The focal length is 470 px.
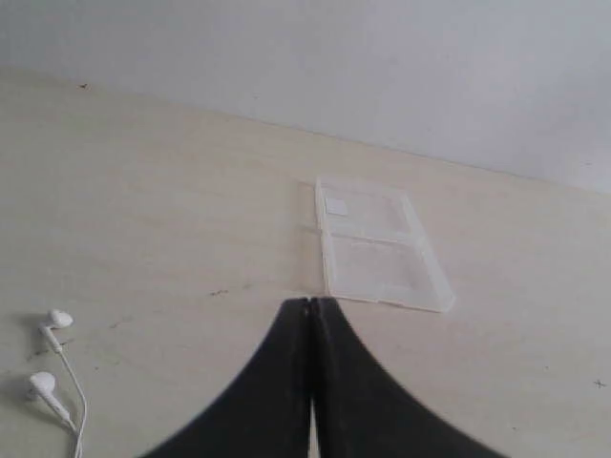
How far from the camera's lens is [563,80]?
25.02 inches

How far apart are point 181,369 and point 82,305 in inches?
3.52

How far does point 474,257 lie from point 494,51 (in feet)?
0.938

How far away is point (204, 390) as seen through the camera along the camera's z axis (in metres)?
0.304

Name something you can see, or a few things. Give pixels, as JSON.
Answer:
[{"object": "clear case", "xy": [377, 244]}]

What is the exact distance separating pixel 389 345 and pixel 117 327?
20.3cm

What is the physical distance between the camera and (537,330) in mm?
428

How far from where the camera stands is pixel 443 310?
0.420 metres

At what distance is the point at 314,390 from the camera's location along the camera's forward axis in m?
0.102

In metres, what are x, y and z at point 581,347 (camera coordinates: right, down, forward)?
(0.247, 0.125, 0.422)

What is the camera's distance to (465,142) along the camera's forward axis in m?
0.693

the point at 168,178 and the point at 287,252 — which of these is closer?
the point at 287,252

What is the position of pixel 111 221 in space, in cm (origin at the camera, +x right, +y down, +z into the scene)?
(-17.2, 1.2, 42.1)

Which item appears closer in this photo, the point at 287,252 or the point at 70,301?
the point at 70,301

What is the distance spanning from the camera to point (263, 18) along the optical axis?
1.949ft

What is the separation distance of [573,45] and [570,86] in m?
0.056

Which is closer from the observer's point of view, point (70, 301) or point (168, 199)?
point (70, 301)

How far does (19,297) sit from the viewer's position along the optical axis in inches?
13.09
